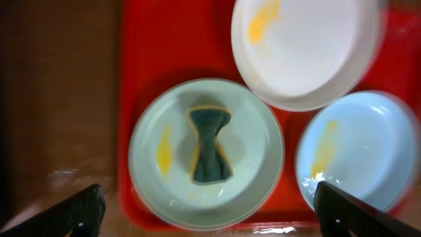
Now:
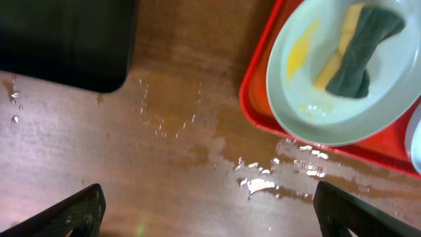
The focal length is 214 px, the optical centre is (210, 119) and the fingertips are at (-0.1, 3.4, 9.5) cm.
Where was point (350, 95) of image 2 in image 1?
[217, 178]
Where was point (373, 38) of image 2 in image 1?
[206, 134]
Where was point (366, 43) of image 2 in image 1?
[205, 138]
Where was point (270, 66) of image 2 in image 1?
[138, 172]
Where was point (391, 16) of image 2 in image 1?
[212, 113]
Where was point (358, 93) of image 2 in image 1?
[222, 176]
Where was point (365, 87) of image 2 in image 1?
[224, 170]
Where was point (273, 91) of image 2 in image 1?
[152, 193]
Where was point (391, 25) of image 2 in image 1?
[216, 120]
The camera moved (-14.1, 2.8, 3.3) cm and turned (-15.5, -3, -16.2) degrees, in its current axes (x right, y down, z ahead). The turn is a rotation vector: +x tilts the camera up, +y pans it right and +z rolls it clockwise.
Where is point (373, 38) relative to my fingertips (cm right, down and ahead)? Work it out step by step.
In image 1: (206, 134)
Lens distortion: small
Corrected for the turn = (206, 134) rotated by (15.5, 3, 16.2) degrees = (221, 76)
Disparity in x = 221 - 373 = -152 px
Pixels from centre = 221 - 210 = 11 px
Depth = (focal length * move right - pixels from centre * move ahead) / disparity = (214 * (-14.1) - 11 * 3.3) / (-152) = (-3017.4 - 36.3) / (-152) = -3053.7 / (-152) = 20.1 cm
Right of the camera ~ 15.5 cm
Down from the camera ~ -7.7 cm
From the fingertips = (right, down, depth) - fingertips = (15.5, -7.7, 20.1) - (-0.1, 3.4, 9.5) = (15.6, -11.1, 10.6) cm
Is that point where the fingertips would close? no
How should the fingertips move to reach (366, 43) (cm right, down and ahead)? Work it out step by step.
In image 1: (205, 138)
Lens distortion: small
Corrected for the turn = (205, 138) rotated by (15.5, 3, 16.2) degrees = (219, 80)
Disparity in x = 219 - 366 = -147 px
Pixels from centre = 219 - 210 = 9 px
Depth = (focal length * move right - pixels from centre * move ahead) / disparity = (214 * (-14.1) - 9 * 3.3) / (-147) = (-3017.4 - 29.7) / (-147) = -3047.1 / (-147) = 20.7 cm
Right of the camera ~ 15.3 cm
Down from the camera ~ -7.4 cm
From the fingertips = (right, down, depth) - fingertips = (15.3, -7.4, 20.7) - (-0.1, 3.4, 9.5) = (15.4, -10.8, 11.2) cm
Is that point where the fingertips would close? no
